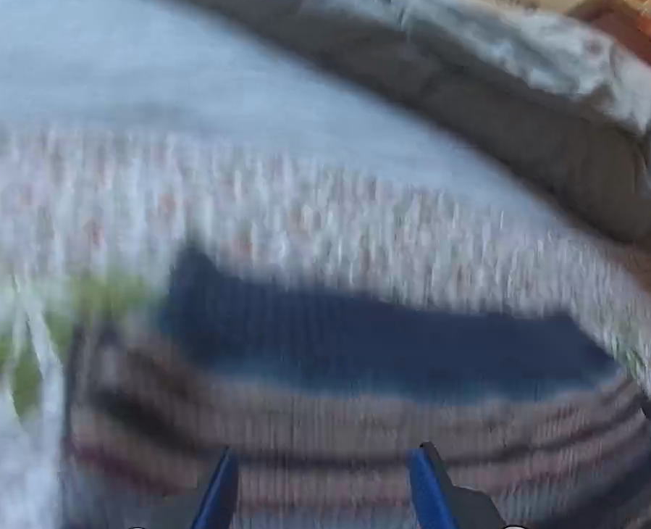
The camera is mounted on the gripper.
1. Where along the depth axis is the point at x=346, y=232, counting from the camera in millimeters? Roughly is fine. Digits only.
361
2. what depth is the point at x=371, y=489 at
(Unit: millimeters) Roughly is fine. Digits only.
188
3. Who's farther from the camera here, the point at x=90, y=439 or the point at x=126, y=109?
point at x=126, y=109
4. Is the point at x=241, y=67 more distant from the camera than 400 millimetres? True or false?
True
5. Check which of the point at x=401, y=396 and the point at x=290, y=43 is farther from the camera.
point at x=290, y=43
